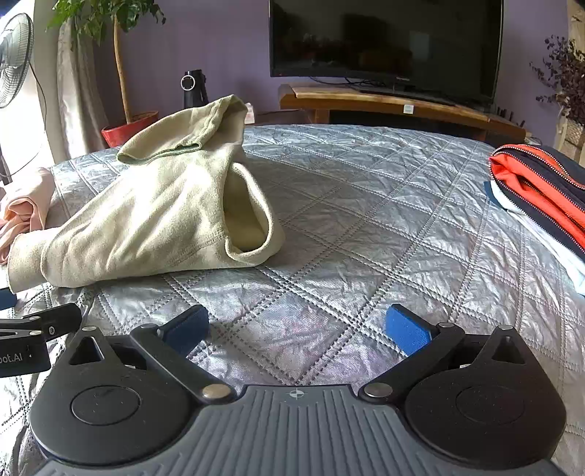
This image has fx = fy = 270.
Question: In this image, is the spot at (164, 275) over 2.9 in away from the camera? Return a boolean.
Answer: true

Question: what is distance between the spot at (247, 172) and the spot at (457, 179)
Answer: 10 in

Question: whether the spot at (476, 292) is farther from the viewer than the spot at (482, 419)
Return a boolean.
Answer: true

